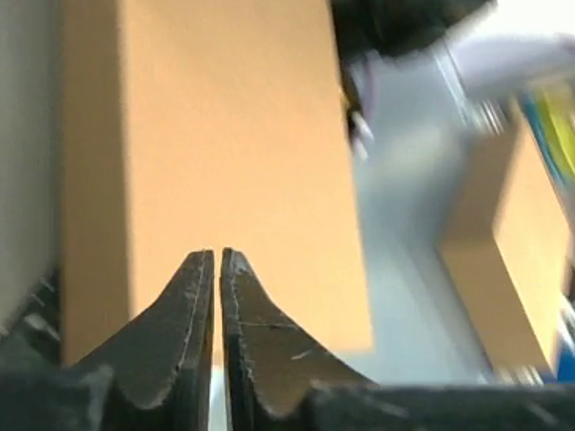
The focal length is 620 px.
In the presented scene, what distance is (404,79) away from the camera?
0.719 m

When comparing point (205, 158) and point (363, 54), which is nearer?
point (205, 158)

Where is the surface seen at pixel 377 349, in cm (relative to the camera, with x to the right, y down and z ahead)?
(7.7, 11.8, 56.2)

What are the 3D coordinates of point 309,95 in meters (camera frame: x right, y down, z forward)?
(0.014, -0.078, 0.399)

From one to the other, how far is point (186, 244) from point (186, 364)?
8.33 inches

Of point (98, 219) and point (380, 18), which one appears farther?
point (380, 18)

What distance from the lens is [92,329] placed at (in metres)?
0.278

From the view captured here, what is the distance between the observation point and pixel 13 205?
28.9 centimetres

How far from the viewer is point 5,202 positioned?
0.286 metres

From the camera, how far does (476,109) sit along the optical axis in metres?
0.919

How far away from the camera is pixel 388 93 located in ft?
2.207

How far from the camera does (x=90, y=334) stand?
0.279 metres

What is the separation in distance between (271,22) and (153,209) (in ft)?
0.536

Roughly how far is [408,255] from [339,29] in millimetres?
261

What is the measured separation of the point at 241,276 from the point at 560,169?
4.146 ft

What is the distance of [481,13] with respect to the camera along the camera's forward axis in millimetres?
446

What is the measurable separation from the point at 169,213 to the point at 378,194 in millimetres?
360

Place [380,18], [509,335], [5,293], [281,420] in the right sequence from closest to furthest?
[281,420] < [5,293] < [380,18] < [509,335]

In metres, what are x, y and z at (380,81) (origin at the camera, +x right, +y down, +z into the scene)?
(0.097, -0.144, 0.664)

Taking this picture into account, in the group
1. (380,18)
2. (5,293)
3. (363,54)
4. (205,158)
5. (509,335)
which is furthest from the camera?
(509,335)

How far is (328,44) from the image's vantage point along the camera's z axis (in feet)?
1.407

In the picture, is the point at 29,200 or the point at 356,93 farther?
the point at 356,93

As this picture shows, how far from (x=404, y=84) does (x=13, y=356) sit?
555mm
